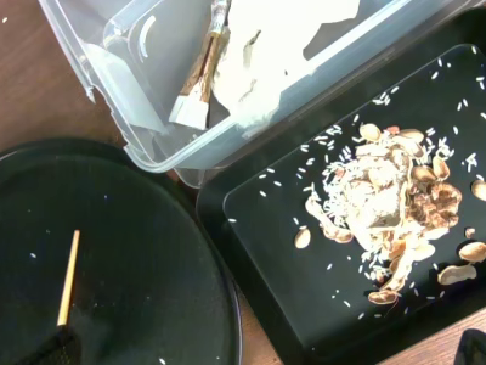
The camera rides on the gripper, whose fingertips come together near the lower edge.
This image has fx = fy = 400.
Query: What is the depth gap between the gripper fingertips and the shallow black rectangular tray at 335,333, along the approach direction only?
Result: 18.7 centimetres
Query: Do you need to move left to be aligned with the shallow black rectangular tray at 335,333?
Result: no
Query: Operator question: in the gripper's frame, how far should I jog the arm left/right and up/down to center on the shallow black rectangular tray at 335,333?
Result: right 5.8 centimetres; down 16.8 centimetres
